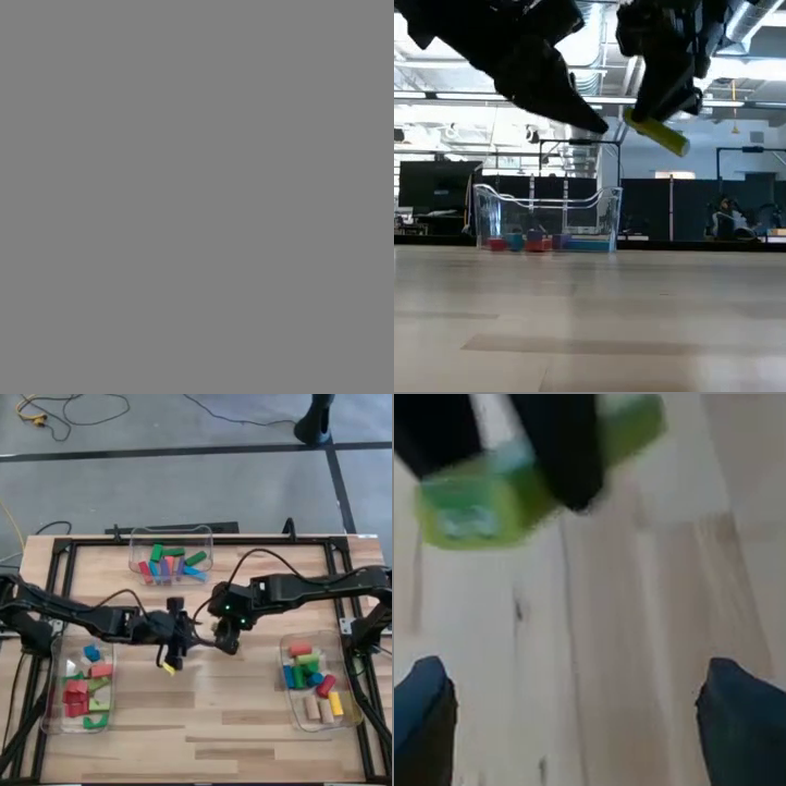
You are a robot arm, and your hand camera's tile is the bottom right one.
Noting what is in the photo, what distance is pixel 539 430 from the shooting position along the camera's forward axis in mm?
111

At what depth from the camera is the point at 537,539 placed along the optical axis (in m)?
0.305

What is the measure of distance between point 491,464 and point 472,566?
19.3cm

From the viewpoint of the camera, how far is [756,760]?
0.284 feet

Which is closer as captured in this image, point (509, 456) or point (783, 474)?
point (509, 456)

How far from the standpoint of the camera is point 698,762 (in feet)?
0.760

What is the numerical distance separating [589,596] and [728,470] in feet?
0.292

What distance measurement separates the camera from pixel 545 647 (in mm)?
273

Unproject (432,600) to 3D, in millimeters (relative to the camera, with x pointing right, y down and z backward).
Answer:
(-80, 5, -304)

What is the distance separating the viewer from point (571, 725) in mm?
252

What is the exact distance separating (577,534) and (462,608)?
6.7cm

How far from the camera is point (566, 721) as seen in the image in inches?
9.96

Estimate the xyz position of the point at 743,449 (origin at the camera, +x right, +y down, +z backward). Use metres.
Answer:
(0.071, -0.066, -0.298)

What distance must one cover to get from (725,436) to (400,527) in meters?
0.179

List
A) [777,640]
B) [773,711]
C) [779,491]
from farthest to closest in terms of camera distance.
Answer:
1. [779,491]
2. [777,640]
3. [773,711]

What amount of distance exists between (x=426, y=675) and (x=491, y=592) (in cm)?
20.4

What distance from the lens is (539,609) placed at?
11.17 inches

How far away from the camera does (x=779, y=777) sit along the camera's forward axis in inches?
3.20

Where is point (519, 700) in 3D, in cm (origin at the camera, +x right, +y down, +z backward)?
(-3.1, 4.8, -26.3)

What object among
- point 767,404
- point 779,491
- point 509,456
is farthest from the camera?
point 767,404

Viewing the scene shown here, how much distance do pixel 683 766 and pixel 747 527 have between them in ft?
0.356

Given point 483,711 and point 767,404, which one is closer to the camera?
point 483,711

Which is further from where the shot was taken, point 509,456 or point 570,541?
point 570,541
